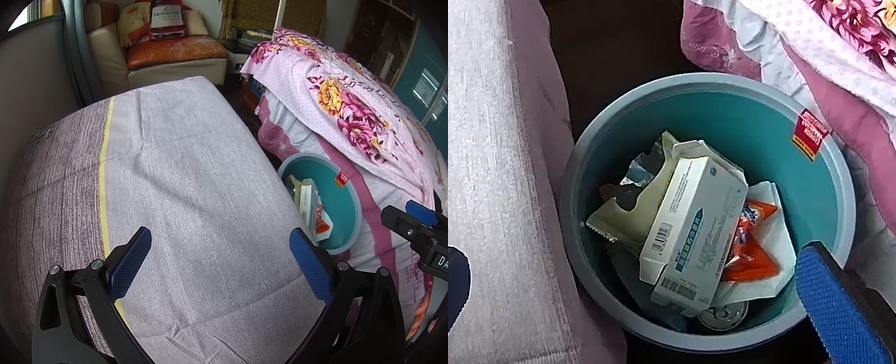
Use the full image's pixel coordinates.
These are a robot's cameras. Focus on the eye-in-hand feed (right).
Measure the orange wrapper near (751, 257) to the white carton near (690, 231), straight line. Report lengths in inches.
2.7 in

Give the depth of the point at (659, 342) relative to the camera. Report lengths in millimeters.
259 mm

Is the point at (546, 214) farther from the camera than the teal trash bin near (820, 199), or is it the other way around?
the teal trash bin near (820, 199)

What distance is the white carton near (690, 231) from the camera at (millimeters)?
340 mm

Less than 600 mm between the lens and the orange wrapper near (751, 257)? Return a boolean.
true

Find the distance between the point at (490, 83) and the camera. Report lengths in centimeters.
28.7 cm

